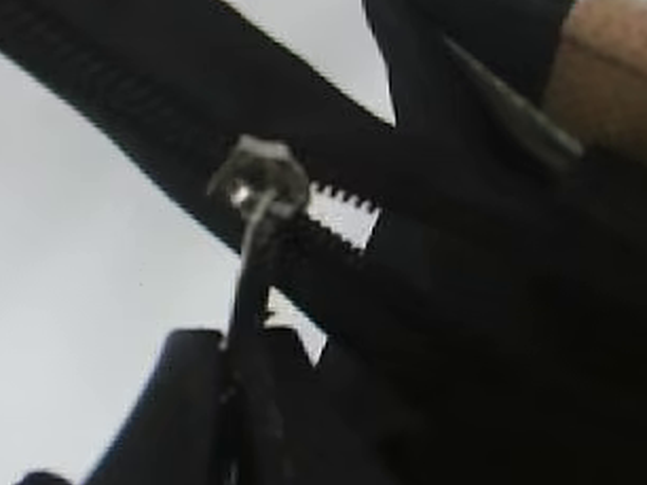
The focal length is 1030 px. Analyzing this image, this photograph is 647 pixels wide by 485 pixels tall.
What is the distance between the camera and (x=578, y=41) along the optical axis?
144 millimetres

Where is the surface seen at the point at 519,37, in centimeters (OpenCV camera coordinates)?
(2.8, -2.9, 14.9)

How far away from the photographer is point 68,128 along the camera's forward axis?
14.55 inches

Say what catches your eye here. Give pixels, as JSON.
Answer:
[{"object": "zipper", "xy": [261, 181]}]

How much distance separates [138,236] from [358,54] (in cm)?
9.8

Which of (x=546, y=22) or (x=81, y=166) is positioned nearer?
(x=546, y=22)

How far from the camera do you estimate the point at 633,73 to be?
5.66 inches

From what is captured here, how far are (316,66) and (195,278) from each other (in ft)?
0.27

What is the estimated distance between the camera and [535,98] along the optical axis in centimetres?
15.6

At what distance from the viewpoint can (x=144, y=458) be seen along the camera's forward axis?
0.09 m

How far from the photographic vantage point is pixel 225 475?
10.1 cm

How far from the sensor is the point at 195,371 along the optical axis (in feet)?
0.34

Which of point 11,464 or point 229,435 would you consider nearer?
point 229,435

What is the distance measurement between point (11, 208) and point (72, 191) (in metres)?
0.03

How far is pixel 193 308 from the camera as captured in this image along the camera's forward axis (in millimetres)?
346

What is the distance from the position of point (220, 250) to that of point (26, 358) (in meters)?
0.08

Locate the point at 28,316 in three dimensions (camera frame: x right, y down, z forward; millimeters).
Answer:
(-104, 26, 361)
